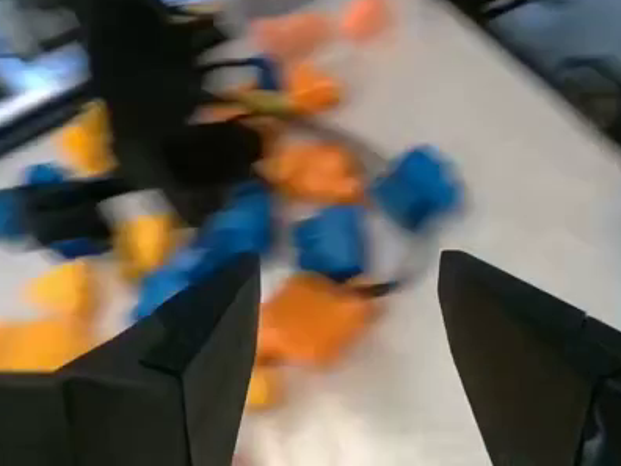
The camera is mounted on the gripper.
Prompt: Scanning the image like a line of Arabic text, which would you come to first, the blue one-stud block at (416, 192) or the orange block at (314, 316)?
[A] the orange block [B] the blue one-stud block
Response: B

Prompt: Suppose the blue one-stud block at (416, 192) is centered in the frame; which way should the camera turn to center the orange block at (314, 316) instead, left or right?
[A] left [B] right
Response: A

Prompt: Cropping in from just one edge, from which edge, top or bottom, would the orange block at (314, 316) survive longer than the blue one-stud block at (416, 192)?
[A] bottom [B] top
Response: B

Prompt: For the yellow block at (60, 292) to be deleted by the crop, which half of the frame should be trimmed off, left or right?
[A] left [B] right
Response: A

